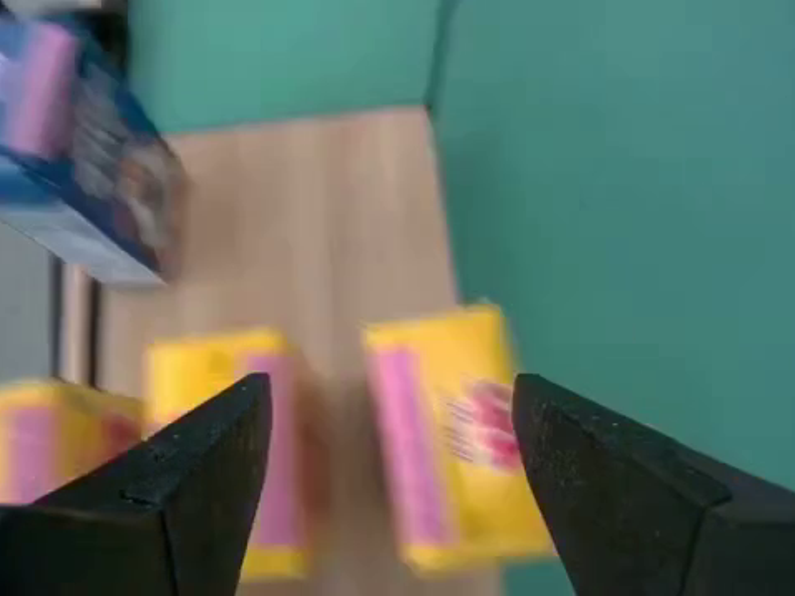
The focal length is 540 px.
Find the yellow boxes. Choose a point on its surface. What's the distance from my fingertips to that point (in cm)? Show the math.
Where the fingertips would meet: at (394, 396), depth ≈ 11.0 cm
Yellow boxes: at (448, 434), depth ≈ 14.9 cm
Ahead = object depth - fingertip depth = 14.9 - 11.0 = 3.9 cm
Right of the fingertips ≈ 1.9 cm
Down from the fingertips ≈ 1.7 cm
Distance = sqrt(ahead^2 + right^2 + down^2) = sqrt(3.9^2 + 1.9^2 + 1.7^2) = 4.7 cm
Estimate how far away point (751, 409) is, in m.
0.305
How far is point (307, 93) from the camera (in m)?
0.380
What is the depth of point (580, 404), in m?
0.089
